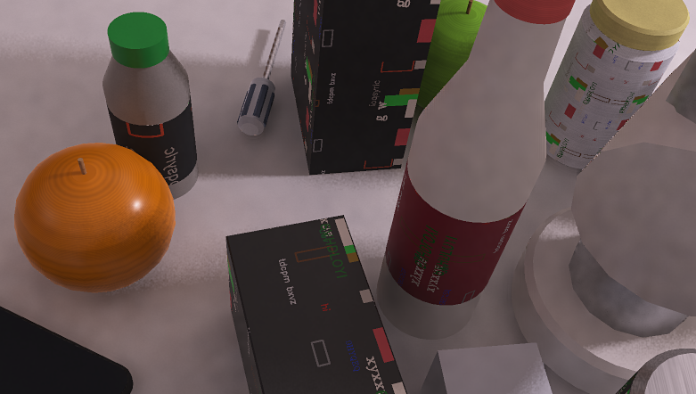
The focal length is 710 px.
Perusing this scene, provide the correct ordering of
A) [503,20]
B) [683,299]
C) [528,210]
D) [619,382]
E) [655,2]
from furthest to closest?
[528,210]
[655,2]
[619,382]
[683,299]
[503,20]

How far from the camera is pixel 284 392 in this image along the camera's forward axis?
0.305 metres

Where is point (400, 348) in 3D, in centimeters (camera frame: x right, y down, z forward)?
(3.0, 8.7, 40.5)

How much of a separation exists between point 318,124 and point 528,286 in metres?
0.158

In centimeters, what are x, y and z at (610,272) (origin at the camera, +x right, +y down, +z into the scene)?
(12.7, 3.6, 34.1)

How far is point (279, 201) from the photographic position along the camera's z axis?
46.2 centimetres

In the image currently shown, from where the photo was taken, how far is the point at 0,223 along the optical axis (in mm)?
431

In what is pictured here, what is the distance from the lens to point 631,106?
1.479 feet

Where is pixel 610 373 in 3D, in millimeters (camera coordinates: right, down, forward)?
(139, 93, 373)

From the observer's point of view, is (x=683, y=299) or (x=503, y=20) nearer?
(x=503, y=20)

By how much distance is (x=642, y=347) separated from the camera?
380 mm

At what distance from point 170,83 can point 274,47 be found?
15.8 cm

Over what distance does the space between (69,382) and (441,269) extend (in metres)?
0.199

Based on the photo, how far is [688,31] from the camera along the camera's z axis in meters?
0.619

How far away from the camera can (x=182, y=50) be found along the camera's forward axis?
0.541m

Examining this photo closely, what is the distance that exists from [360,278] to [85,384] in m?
0.153

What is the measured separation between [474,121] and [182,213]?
0.744 feet

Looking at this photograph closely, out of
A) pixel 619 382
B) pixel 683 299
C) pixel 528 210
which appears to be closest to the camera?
pixel 683 299

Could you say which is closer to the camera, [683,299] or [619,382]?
[683,299]

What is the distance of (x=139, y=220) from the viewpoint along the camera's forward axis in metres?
0.367

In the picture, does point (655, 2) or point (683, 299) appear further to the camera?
point (655, 2)

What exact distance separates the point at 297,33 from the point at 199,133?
0.095m

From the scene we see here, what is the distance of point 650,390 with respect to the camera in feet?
0.883
